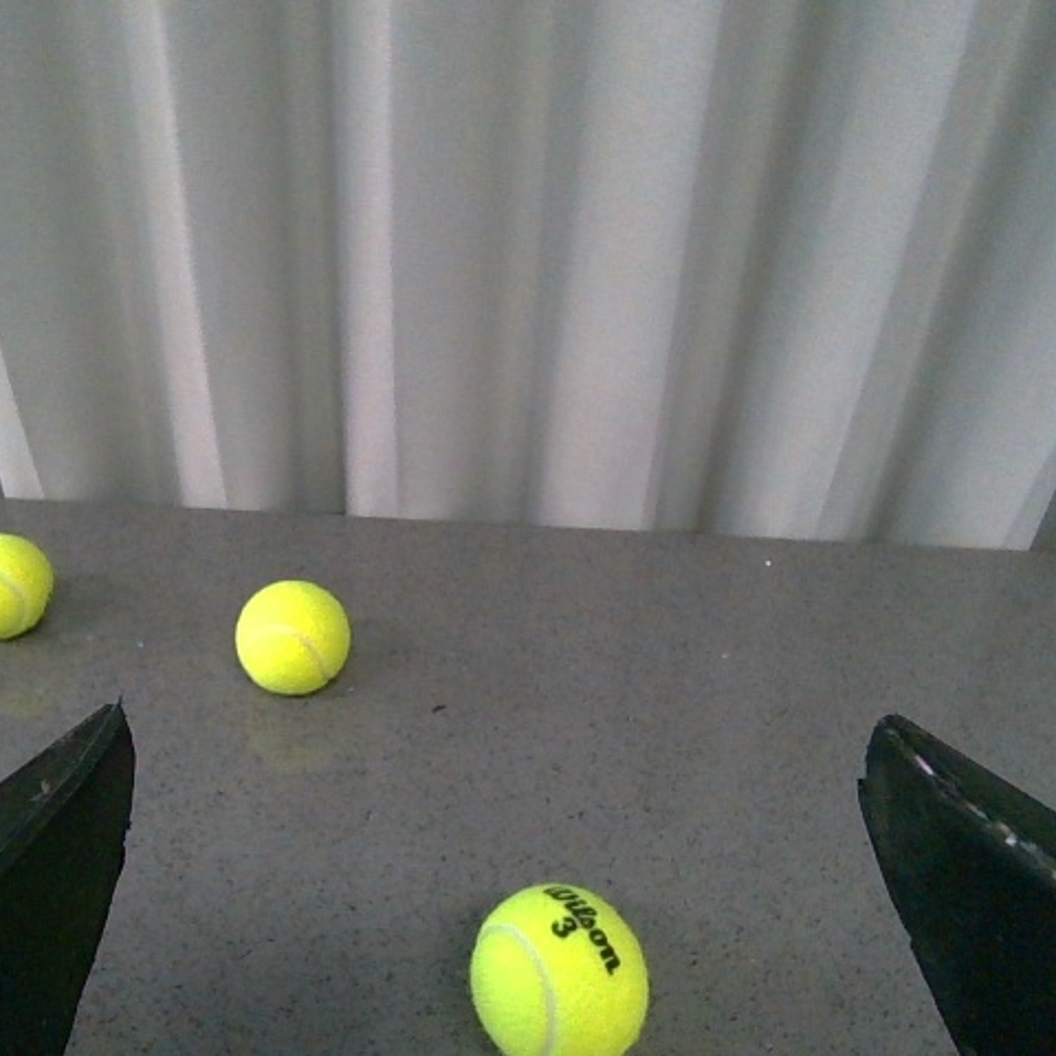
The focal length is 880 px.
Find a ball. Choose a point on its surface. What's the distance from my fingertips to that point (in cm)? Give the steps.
Where the fingertips would meet: pixel (481, 735), depth ≈ 10.0 cm
Ball: pixel (559, 988), depth ≈ 31.4 cm
Ahead = object depth − fingertip depth = 31.4 − 10.0 = 21.4 cm
Right of the fingertips ≈ 4.5 cm
Down from the fingertips ≈ 14.0 cm
Distance = √(ahead² + right² + down²) = √(21.4² + 4.5² + 14.0²) = 26.0 cm
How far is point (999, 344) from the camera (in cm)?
64.8
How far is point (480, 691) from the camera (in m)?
0.538
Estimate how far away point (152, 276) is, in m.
0.651
